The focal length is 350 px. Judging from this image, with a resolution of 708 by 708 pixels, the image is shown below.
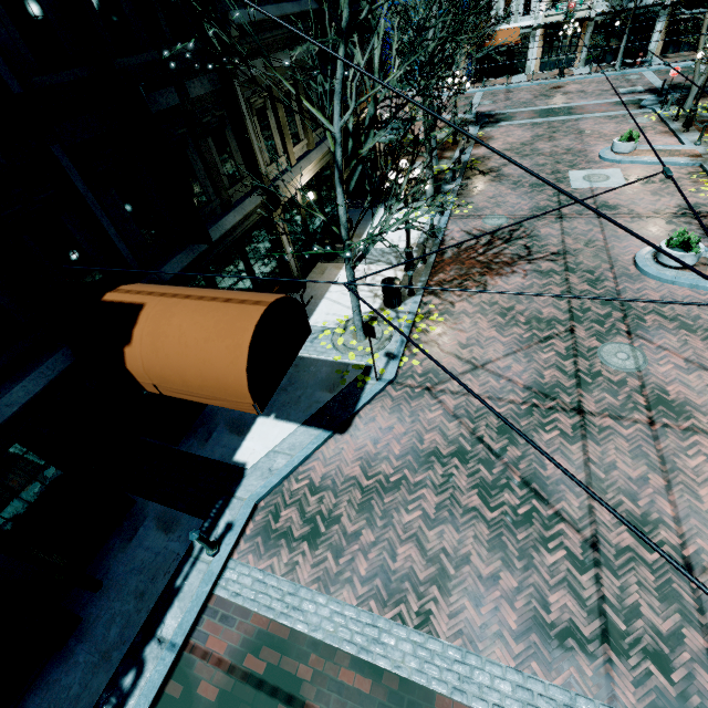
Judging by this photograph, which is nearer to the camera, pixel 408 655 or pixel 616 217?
pixel 408 655

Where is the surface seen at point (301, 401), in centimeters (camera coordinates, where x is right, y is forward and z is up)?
(-138, 932, -124)

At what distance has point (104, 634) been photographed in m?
6.24

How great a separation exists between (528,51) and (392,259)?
33.9 meters

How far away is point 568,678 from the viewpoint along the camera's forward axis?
505cm

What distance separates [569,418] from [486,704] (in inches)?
213

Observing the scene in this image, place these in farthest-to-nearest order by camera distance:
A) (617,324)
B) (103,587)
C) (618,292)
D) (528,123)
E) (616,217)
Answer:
(528,123)
(616,217)
(618,292)
(617,324)
(103,587)

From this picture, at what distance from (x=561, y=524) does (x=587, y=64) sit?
4163 cm

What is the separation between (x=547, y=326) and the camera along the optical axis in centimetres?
999

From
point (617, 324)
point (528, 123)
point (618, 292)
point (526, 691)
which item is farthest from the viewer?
point (528, 123)

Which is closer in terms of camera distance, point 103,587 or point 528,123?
point 103,587

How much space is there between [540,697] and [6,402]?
8.94 metres

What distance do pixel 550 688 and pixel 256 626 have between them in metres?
4.58

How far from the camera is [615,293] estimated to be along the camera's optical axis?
34.4 ft

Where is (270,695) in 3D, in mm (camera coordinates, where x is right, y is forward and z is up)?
(-1279, 5422, -5227)

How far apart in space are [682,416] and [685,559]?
10.1 feet

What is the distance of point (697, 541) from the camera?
593cm

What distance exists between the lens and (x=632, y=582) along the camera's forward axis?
5.69 meters

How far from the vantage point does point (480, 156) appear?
2036 centimetres

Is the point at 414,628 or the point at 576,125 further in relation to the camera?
the point at 576,125

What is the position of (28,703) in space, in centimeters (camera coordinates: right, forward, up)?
(-527, 572, -564)

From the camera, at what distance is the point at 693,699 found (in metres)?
4.72

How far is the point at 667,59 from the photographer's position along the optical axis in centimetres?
2897
